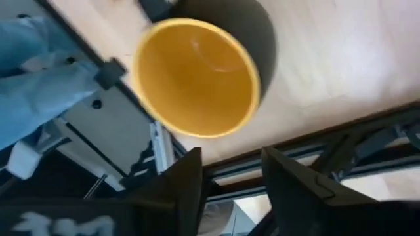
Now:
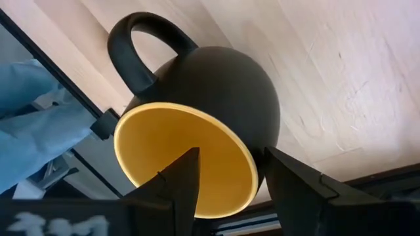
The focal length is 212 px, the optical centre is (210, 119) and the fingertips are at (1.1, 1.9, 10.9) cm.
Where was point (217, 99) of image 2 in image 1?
[231, 19]
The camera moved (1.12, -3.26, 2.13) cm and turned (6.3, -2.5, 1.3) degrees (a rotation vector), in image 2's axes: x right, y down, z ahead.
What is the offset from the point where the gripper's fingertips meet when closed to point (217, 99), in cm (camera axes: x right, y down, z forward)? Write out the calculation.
Same point in image 1: (231, 19)
Lens distortion: small
Without the rotation = (231, 19) rotated by (-6.3, 2.5, -1.3) degrees = (237, 45)
Shift in y = 45 − 99 = -54 px
Pixels from centre = 45 − 119 = -74 px
Depth = (focal length × move down − pixels from centre × move ahead) / shift = (212 × (-3.26) − (-74) × 2.13) / (-54) = (-691.12 − (-157.62)) / (-54) = -533.5 / (-54) = 9.9 cm
Right of the camera = (x − centre x) × depth / focal length = (217 − 210) × 9.9 / 212 = 0.3 cm
Down from the camera = (y − centre y) × depth / focal length = (99 − 119) × 9.9 / 212 = -0.9 cm
From the fingertips = (right, down, depth) − fingertips = (0.3, -0.9, 9.9) − (1.1, 1.9, 10.9) = (-0.8, -2.8, -1.0) cm
Between the fingers? no
